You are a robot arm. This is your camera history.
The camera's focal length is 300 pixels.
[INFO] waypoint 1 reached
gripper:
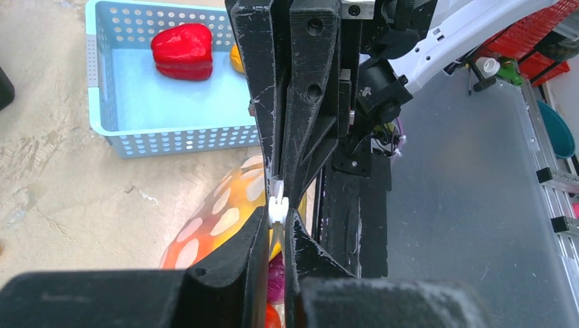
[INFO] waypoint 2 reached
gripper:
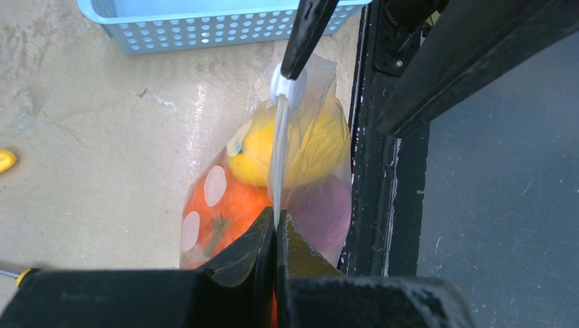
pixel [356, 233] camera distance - 38.1 centimeters
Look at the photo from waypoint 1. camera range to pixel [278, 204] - 15.9 centimeters
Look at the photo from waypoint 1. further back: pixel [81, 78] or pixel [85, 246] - pixel [81, 78]
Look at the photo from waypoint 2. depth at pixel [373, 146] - 40.1 centimeters
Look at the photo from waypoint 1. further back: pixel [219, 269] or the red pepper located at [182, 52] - the red pepper located at [182, 52]
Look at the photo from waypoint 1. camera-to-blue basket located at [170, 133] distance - 35.1 centimeters
